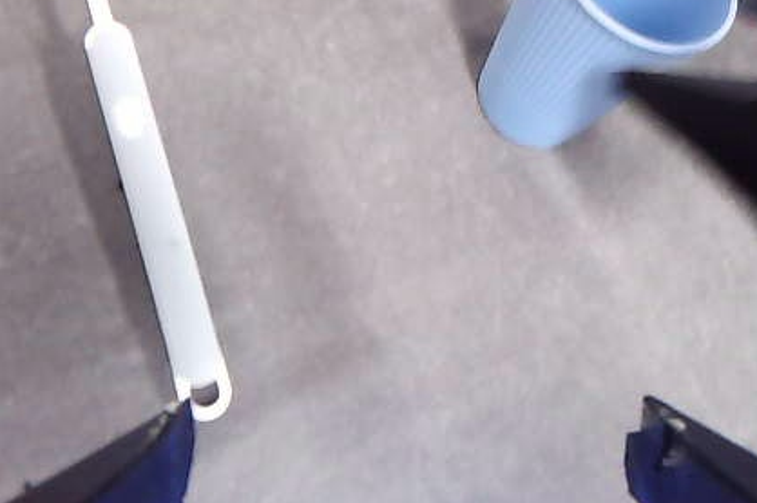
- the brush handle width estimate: 19 millimeters
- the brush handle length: 170 millimeters
